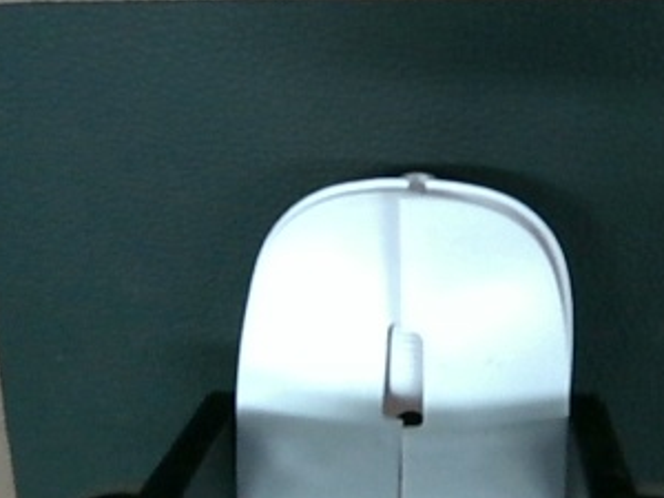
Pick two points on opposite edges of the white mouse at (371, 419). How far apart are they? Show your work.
True size ≈ 5.3 cm
Edge pixels: (237, 419), (565, 419)
Size in the image = 565 − 237 = 328 px
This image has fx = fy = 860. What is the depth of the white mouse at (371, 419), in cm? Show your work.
Depth = focal length × true size / size in the image = 860 × 5.3 / 328 = 13.9 cm
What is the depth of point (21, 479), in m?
0.18
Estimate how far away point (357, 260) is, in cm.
13.4
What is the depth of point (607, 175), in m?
0.16
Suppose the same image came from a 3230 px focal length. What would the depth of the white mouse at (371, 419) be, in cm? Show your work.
Depth = focal length × true size / size in the image = 3230 × 5.3 / 328 = 52.2 cm
